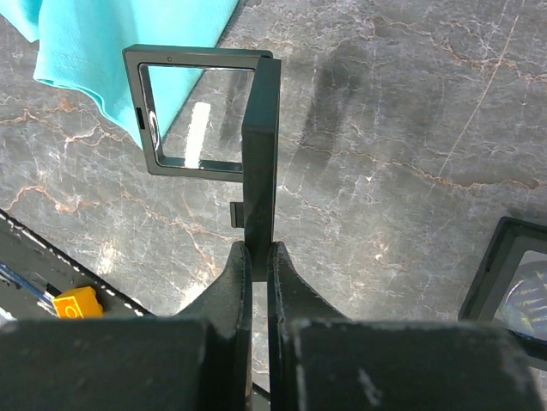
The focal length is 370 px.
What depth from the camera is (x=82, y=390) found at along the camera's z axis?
30mm

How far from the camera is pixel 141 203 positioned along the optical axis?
287 mm

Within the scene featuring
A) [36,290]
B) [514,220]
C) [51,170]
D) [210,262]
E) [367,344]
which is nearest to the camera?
[367,344]

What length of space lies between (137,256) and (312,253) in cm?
15.0

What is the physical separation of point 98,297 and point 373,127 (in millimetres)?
283

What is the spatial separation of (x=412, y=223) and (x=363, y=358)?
0.200 meters

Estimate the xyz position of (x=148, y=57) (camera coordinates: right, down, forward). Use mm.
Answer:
(-57, -67, 167)

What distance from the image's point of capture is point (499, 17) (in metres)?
0.176

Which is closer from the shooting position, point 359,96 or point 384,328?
point 384,328

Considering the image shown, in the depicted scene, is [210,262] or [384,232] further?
[210,262]

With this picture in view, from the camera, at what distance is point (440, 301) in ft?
0.740

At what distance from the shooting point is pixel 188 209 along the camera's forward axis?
27.2 centimetres

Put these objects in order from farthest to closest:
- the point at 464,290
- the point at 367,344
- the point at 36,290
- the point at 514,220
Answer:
1. the point at 36,290
2. the point at 464,290
3. the point at 514,220
4. the point at 367,344

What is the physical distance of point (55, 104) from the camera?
0.290 m

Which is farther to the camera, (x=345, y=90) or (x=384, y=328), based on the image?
(x=345, y=90)

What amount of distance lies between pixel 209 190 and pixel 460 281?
17.0cm

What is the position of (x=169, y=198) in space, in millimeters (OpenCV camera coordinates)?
(-78, -5, 276)

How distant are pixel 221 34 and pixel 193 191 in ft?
0.346

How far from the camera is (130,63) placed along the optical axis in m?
0.170

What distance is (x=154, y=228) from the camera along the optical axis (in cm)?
29.0

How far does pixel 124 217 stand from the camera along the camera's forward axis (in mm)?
299

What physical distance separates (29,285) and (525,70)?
440 millimetres

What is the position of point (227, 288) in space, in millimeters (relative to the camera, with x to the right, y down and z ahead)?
(-12, 21, 96)
